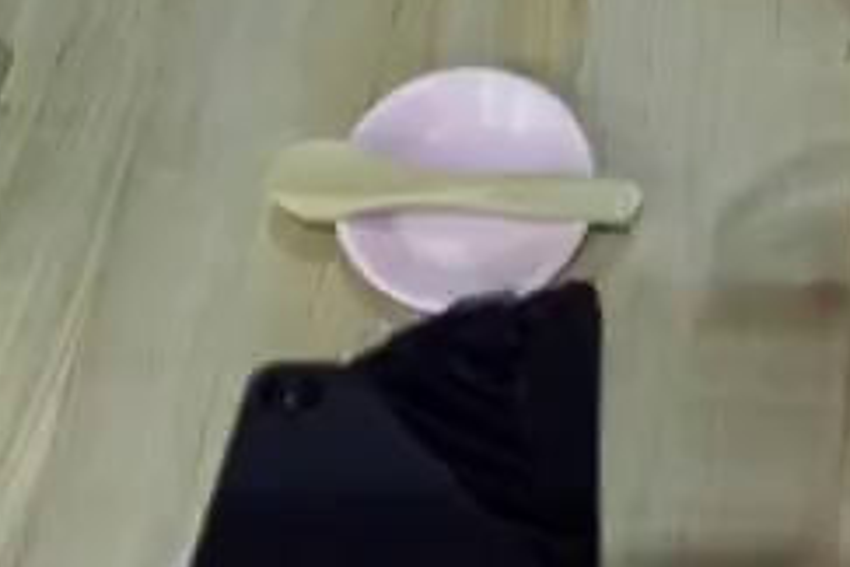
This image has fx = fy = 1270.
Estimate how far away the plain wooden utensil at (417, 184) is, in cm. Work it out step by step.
Actual span ≈ 11.0 cm
Opposite edges: (267, 182), (638, 187)
Span in pixels = √((638 - 267)² + (187 - 182)²) = 371 px
Depth = focal length × actual span / span in pixels = 1270 × 11.0 / 371 = 37.7 cm
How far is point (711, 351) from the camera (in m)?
0.373
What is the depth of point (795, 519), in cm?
35.5
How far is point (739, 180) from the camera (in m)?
0.392
